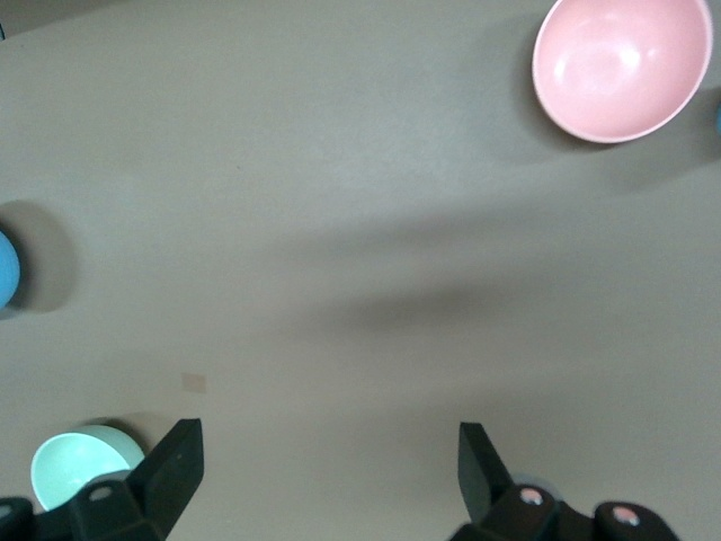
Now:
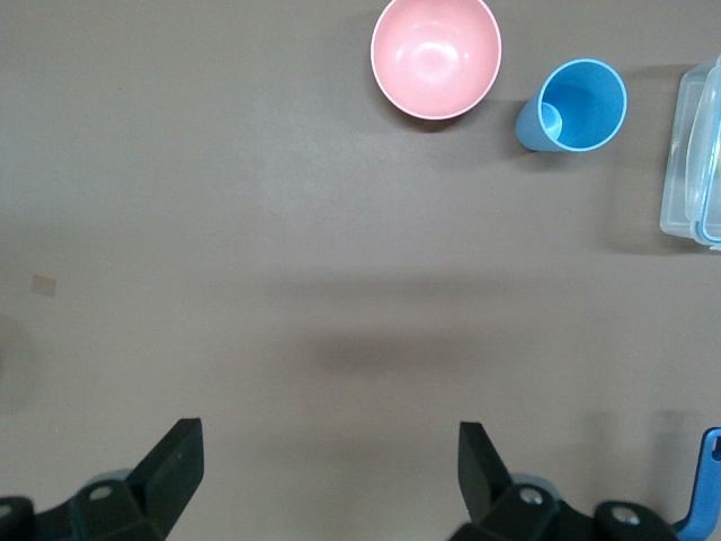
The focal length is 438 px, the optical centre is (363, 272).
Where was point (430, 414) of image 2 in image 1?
[635, 471]
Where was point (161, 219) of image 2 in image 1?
[302, 298]
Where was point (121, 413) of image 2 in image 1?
[289, 499]
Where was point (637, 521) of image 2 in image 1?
on the gripper
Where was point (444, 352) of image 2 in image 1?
[645, 401]
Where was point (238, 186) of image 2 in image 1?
[381, 250]
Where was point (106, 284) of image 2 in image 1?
[255, 373]
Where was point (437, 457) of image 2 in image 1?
hidden
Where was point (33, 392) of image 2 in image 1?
[200, 486]
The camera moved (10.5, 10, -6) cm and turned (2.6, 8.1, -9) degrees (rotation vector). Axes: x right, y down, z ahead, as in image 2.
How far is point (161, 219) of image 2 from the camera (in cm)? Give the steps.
Match in image 1: (302, 298)
Lens distortion: small
With the camera's turn undone = (302, 298) rotated by (-2.6, -8.1, 9) degrees = (232, 304)
Disparity in y = 304 − 219 = 85 px
Pixels from centre = 304 − 272 = 32 px
Depth = (focal length × move down − pixels from centre × move ahead) / disparity = (438 × 10 − 32 × (-6)) / 85 = (4380 − (-192)) / 85 = 4572 / 85 = 53.8 cm
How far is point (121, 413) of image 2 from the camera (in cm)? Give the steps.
Match in image 1: (289, 499)
Lens distortion: small
With the camera's turn undone = (289, 499) rotated by (-2.6, -8.1, 9) degrees = (182, 514)
Disparity in y = 514 − 413 = 101 px
Pixels from centre = 514 − 272 = 242 px
Depth = (focal length × move down − pixels from centre × move ahead) / disparity = (438 × 10 − 242 × (-6)) / 101 = (4380 − (-1452)) / 101 = 5832 / 101 = 57.7 cm
